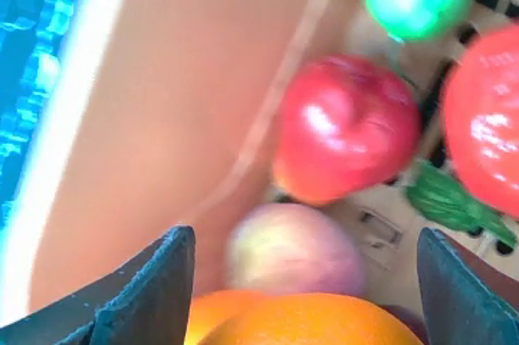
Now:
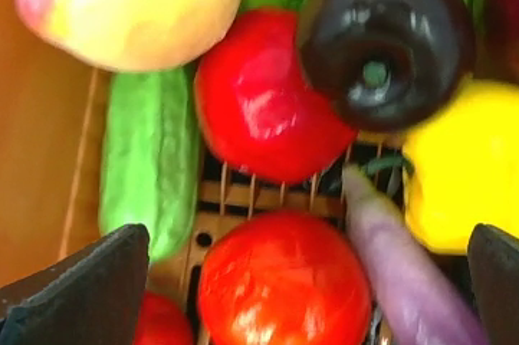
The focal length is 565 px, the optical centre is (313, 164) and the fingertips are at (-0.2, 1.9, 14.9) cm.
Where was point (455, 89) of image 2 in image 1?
out of view
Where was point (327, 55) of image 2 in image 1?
out of view
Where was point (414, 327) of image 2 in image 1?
out of view
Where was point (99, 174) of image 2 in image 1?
out of view
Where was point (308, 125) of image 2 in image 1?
out of view
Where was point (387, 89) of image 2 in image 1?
out of view
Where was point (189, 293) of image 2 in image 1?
[430, 88]
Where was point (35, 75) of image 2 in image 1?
out of view
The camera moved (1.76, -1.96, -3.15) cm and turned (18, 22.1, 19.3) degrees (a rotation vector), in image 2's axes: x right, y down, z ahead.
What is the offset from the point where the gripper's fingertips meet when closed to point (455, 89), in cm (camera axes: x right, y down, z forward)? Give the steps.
Match in image 1: out of view, so can't triangulate
Depth: about 18.8 cm
Right of the camera = (x - centre x) * depth / focal length = (455 - 313) * 18.8 / 565 = 4.7 cm
Down from the camera = (y - centre y) * depth / focal length = (89 - 164) * 18.8 / 565 = -2.5 cm
From the fingertips = (right, down, depth) - fingertips = (4.7, -2.5, 18.8) - (-0.2, 1.9, 14.9) = (4.9, -4.4, 3.9) cm
If I closed now, would that point be between the fingertips? no
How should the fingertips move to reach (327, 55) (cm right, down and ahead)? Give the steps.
Match in image 1: out of view, so can't triangulate
Depth: about 18.8 cm
Right of the camera = (x - centre x) * depth / focal length = (327 - 313) * 18.8 / 565 = 0.5 cm
Down from the camera = (y - centre y) * depth / focal length = (55 - 164) * 18.8 / 565 = -3.6 cm
From the fingertips = (right, down, depth) - fingertips = (0.5, -3.6, 18.8) - (-0.2, 1.9, 14.9) = (0.7, -5.5, 3.9) cm
If I closed now, would that point be between the fingertips? no
